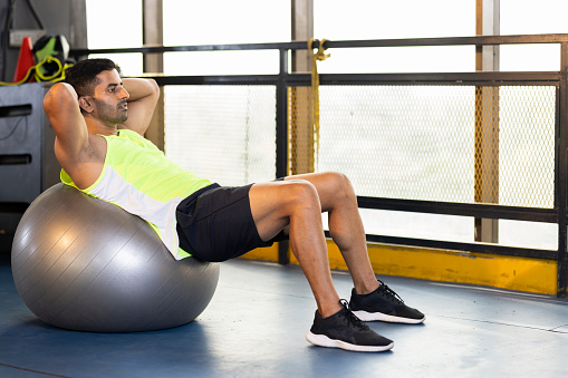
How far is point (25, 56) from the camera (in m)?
4.945
